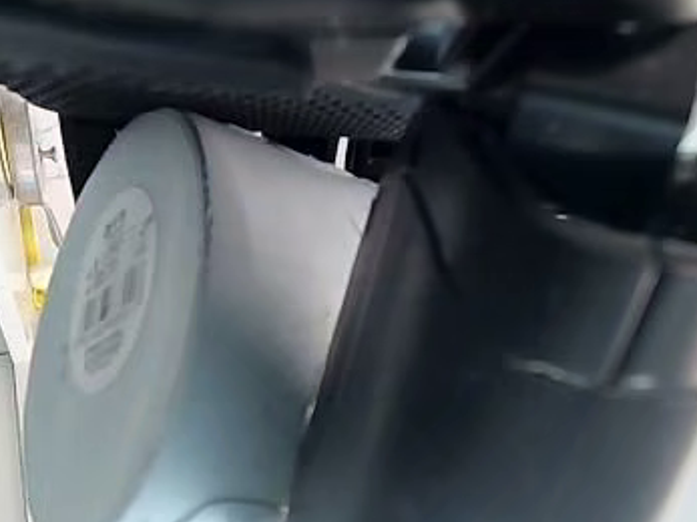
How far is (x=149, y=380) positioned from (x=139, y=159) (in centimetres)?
4.0

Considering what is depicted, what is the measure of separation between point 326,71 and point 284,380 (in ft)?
0.16

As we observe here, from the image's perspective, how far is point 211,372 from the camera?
0.289ft

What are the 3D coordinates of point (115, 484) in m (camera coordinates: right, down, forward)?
(-0.038, 0.036, 0.096)

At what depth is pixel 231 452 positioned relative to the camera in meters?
0.09

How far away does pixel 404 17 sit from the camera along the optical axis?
0.05m

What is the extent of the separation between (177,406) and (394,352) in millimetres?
41

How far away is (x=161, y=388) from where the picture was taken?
0.293 feet

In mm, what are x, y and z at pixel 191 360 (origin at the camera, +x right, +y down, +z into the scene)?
(-23, 14, 86)

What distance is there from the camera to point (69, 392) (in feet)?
0.39

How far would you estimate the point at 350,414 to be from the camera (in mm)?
70

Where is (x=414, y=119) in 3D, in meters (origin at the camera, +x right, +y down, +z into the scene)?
(0.007, -0.016, 0.069)

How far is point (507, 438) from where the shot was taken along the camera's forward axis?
0.07 m

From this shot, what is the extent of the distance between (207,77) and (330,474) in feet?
0.16

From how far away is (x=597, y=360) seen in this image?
6.0cm

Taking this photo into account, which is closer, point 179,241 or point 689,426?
point 689,426

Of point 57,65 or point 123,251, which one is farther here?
point 123,251

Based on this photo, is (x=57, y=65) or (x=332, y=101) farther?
(x=332, y=101)

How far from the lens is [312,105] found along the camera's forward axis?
0.333 ft

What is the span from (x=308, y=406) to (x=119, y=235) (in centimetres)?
4.8

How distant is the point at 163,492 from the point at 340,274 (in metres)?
0.04
